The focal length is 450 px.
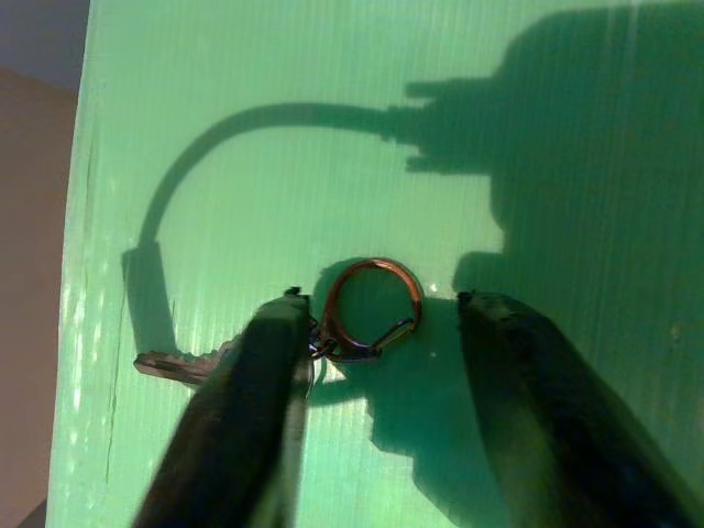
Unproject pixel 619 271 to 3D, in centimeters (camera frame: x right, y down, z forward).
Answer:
(6.2, 0.2, 10.2)

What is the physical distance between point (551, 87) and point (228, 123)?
0.085 m

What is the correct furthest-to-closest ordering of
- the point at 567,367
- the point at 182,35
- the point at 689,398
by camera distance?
the point at 182,35 → the point at 689,398 → the point at 567,367

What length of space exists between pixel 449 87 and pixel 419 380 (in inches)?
2.92

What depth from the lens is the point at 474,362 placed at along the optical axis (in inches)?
3.88

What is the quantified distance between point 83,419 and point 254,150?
0.338ft

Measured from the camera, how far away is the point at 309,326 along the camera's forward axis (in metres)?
0.111

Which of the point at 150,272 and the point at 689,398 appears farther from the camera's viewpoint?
the point at 150,272

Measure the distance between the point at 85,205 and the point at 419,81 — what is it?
0.352 ft

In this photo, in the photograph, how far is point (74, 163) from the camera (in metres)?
0.136

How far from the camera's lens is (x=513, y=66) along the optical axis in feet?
0.348

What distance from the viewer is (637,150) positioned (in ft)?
0.331

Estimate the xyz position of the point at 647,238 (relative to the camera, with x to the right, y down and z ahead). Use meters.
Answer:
(0.067, -0.005, 0.101)

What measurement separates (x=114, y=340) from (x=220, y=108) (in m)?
0.079

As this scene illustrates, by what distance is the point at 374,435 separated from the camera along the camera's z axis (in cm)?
11.7

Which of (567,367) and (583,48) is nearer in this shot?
(567,367)

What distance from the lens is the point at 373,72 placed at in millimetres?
114

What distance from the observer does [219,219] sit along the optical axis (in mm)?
129

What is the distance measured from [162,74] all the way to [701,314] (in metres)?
0.153

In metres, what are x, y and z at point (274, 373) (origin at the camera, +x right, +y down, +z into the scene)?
(-0.013, 0.018, 0.073)

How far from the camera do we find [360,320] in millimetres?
117

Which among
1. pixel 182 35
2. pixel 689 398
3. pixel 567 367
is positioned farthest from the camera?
pixel 182 35

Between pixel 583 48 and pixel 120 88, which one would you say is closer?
pixel 583 48
